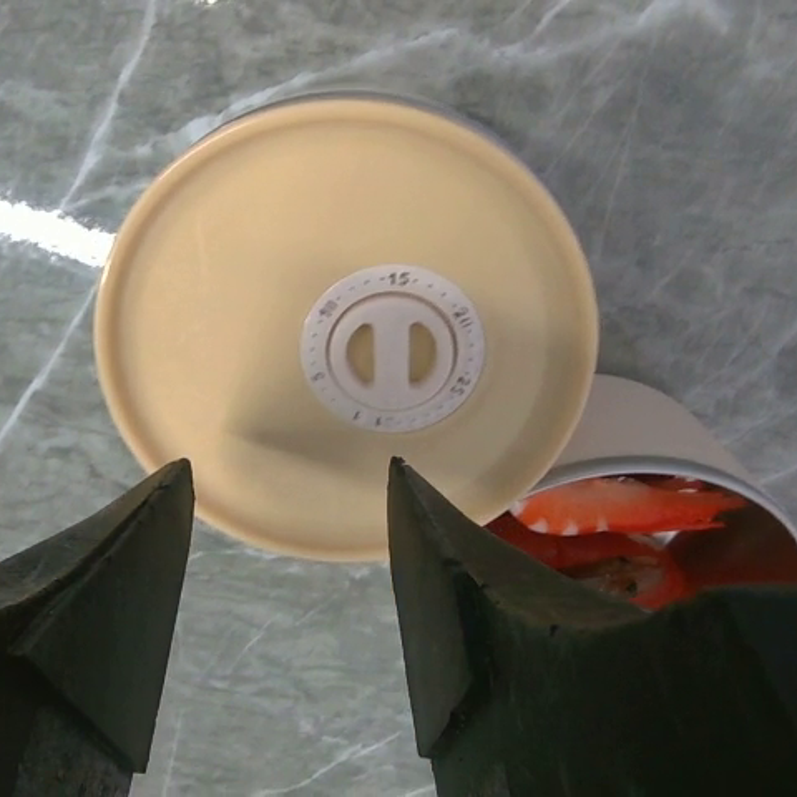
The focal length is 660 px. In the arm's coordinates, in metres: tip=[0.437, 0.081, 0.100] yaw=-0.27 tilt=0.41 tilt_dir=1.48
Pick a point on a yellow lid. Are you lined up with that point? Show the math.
Yellow lid: at (306, 195)
Going straight down, the gripper lands at: (294, 438)
Error right in the picture ≈ 0.003 m
Error up in the picture ≈ 0.059 m
Picture right, in the arm's axes = (cos(yaw), sin(yaw)) = (cos(-0.27), sin(-0.27)) = (0.964, -0.267)
Picture up, in the arm's axes = (-sin(yaw), cos(yaw)) = (0.267, 0.964)
Move = error right * picture right + error up * picture up = 0.003 * (0.964, -0.267) + 0.059 * (0.267, 0.964) = (0.019, 0.056) m
Goal = tip + move = (0.437, 0.081) + (0.019, 0.056) = (0.456, 0.137) m
Length of the move = sqrt(0.019^2 + 0.056^2) = 0.059 m
Lined up (within 0.02 m)? 0.059 >= 0.02, so no
